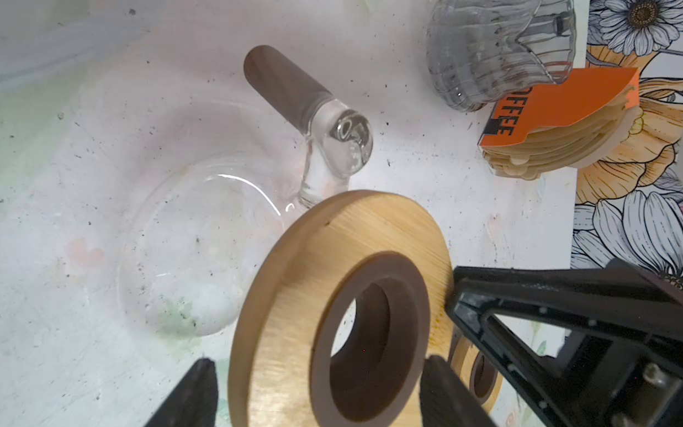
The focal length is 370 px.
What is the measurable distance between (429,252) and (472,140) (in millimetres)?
286

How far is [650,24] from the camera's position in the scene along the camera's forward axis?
610mm

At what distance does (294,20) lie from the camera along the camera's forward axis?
23.2 cm

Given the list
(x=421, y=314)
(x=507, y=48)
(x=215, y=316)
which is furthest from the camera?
(x=507, y=48)

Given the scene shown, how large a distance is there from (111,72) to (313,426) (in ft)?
0.55

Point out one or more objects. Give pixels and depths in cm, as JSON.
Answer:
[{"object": "filter pack", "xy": [545, 154], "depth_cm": 40.9}, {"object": "orange label", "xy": [550, 108], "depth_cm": 38.3}]

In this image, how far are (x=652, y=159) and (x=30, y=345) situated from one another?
31.67 inches

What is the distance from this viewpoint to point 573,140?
398 mm

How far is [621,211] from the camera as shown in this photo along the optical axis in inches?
26.24

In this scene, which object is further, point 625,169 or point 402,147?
point 625,169

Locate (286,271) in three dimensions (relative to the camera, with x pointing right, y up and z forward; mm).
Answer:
(-16, -14, 105)

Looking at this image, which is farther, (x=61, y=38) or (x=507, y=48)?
(x=507, y=48)

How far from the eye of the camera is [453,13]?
0.30 meters

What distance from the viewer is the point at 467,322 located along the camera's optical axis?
0.532ft

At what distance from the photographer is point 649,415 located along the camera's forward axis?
141mm

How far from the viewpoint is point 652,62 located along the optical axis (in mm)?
614

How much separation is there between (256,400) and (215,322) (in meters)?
0.14

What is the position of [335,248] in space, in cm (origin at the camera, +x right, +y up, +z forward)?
(-0.2, -0.9, 11.6)
